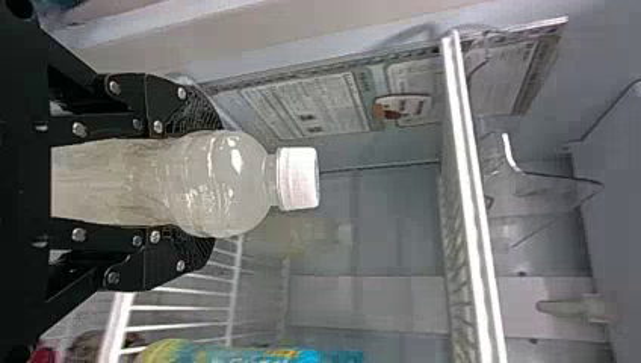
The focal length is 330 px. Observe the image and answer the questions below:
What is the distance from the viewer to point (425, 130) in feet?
1.54

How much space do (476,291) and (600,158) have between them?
0.37 m

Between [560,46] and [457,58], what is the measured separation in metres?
0.13

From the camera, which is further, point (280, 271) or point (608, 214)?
point (280, 271)

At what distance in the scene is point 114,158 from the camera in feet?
0.46

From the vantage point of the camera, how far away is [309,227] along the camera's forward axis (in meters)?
0.44

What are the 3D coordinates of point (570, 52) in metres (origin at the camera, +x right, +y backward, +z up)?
(0.240, -0.319, 0.126)

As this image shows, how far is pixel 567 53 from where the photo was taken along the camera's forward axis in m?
0.32

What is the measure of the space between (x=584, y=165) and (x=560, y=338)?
248 mm

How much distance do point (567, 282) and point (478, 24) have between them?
15.54 inches

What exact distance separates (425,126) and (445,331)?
308mm

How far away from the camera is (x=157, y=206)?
0.14 m

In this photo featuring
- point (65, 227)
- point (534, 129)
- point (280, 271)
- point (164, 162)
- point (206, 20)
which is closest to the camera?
point (65, 227)

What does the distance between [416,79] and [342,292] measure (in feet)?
1.20

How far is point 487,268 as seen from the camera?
20.5cm

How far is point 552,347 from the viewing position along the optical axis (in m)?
0.46

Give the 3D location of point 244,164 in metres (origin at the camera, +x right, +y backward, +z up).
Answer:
(-0.037, -0.147, 0.007)

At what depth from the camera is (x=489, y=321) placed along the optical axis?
19.6 cm

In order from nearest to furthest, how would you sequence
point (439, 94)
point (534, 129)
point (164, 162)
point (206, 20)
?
point (164, 162) < point (206, 20) < point (439, 94) < point (534, 129)

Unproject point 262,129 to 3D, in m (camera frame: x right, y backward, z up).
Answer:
(-0.093, -0.485, 0.075)

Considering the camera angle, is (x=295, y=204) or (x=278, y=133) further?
(x=278, y=133)

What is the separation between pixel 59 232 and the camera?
101 mm

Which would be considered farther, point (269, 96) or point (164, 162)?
point (269, 96)
